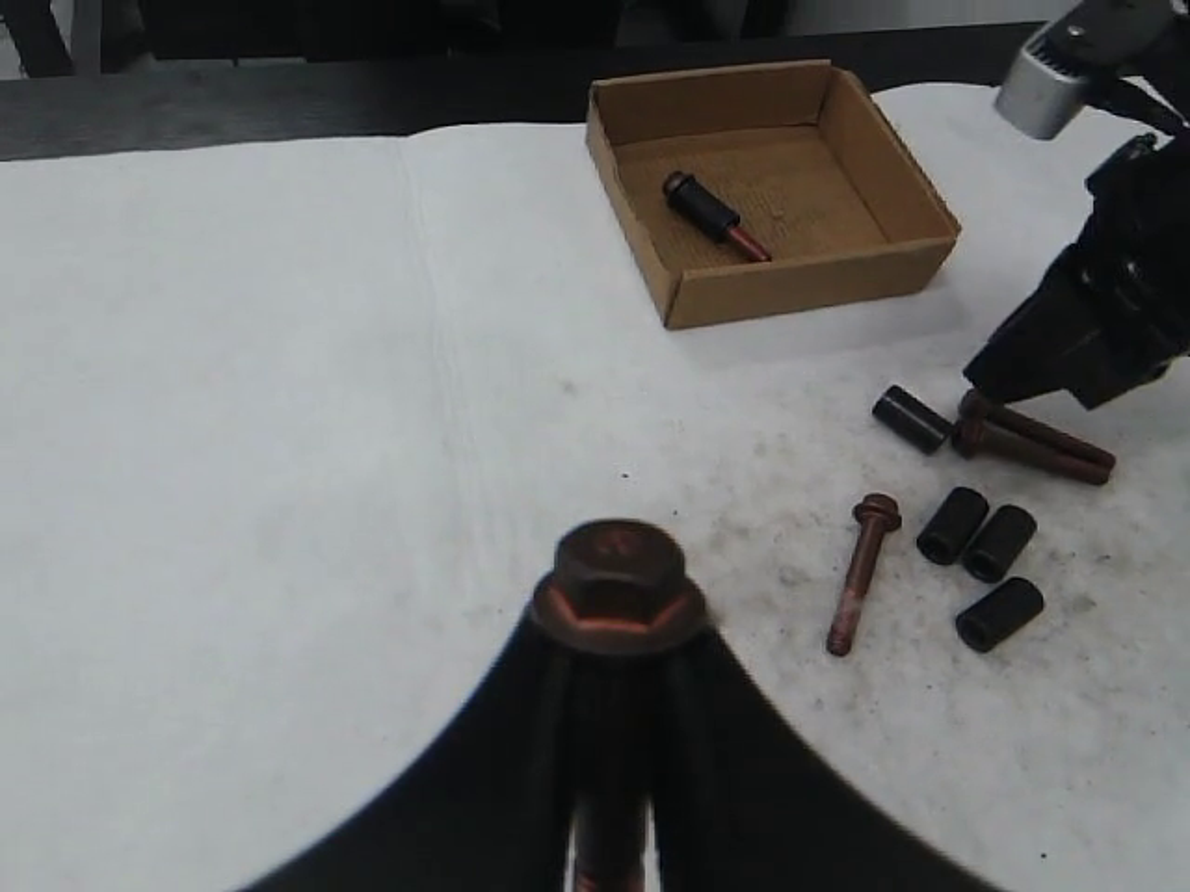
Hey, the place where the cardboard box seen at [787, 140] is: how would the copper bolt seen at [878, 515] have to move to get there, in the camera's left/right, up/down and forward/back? 0.005 metres left; 0.211 metres up; 0.165 metres forward
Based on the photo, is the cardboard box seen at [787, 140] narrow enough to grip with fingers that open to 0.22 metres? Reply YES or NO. YES
